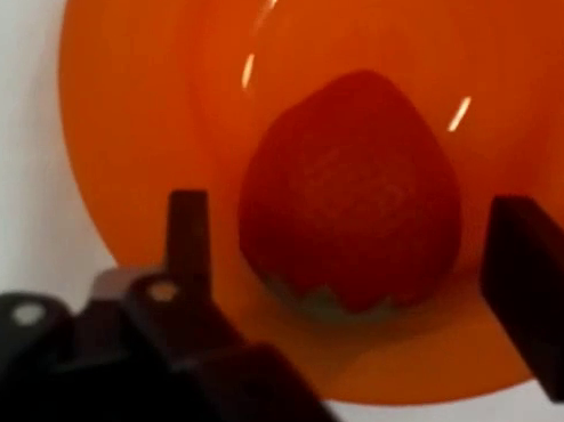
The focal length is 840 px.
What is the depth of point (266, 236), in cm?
16.8
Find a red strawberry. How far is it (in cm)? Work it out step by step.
Position in the image: (347, 196)
Endpoints: (285, 112), (408, 303)
Size in the image = √((408 − 285)² + (303 − 112)²) = 227 px
Actual size ≈ 4.6 cm
Distance from the camera = focal length × actual size ÷ size in the image = 840 × 4.6 ÷ 227 = 17.0 cm
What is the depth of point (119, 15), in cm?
17.0
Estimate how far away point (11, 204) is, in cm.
21.2
